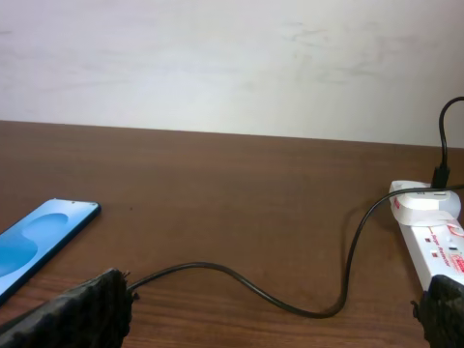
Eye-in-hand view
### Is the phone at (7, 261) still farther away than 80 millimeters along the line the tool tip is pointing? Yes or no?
Yes.

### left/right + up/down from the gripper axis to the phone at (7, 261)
Left: 269 millimeters and down: 135 millimeters.

